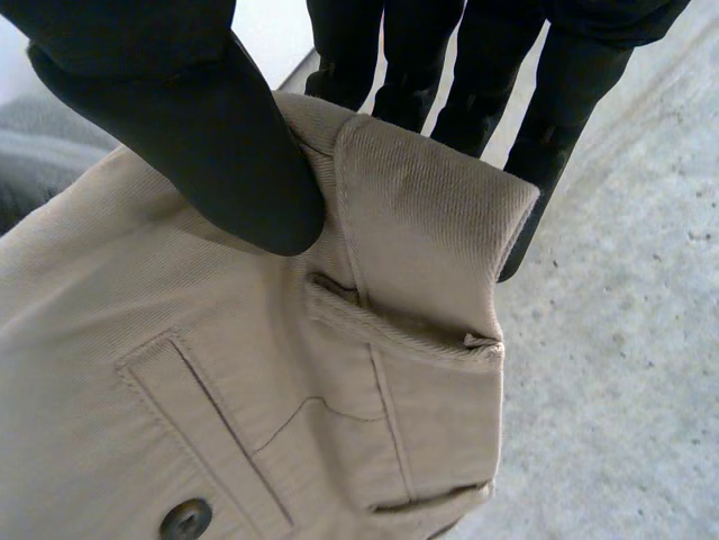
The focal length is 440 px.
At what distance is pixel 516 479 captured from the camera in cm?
59.9

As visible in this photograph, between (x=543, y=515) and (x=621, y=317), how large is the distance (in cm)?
28.2

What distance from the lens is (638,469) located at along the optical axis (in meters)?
0.54

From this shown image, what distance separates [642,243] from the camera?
607 millimetres

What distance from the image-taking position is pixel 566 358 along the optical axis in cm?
61.0

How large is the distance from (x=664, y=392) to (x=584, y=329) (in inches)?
4.58

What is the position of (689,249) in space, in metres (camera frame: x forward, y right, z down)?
(0.580, 0.442, -0.023)

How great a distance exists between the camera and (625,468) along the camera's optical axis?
54.9cm

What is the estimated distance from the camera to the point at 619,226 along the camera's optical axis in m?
0.62

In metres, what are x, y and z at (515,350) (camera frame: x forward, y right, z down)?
(0.641, 0.232, 0.122)

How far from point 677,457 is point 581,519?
13.9cm

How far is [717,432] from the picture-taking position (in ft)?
1.69

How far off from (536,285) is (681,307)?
0.584 ft

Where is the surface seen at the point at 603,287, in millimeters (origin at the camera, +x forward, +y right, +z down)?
(614, 346, 29)

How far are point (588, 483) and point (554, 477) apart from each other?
4.0 centimetres

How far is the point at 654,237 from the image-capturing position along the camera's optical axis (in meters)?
0.60

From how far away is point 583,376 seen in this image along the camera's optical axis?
23.45 inches

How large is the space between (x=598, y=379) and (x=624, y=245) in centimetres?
19.0
